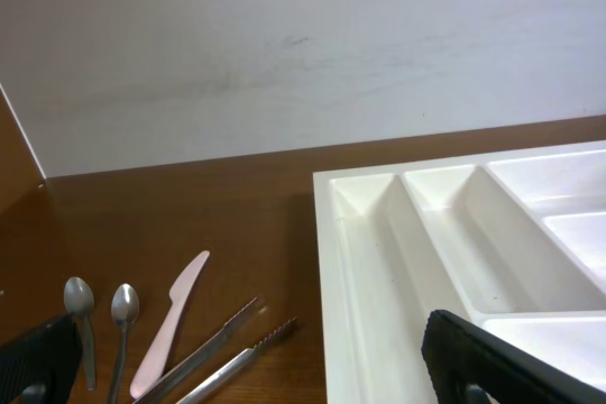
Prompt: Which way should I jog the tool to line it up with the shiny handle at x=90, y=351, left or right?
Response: left

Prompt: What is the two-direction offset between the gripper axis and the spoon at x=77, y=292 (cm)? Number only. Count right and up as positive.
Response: -17.7, -16.7

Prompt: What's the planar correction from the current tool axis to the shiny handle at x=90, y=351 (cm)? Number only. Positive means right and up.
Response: -14.4, -18.4

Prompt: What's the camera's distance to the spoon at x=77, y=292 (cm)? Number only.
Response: 36.2

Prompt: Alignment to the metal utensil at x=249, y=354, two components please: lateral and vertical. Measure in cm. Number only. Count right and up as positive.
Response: -0.4, -15.7

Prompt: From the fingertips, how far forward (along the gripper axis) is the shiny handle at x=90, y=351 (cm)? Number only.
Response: 15.6

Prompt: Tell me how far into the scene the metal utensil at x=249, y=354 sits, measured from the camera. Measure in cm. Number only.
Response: 28.2

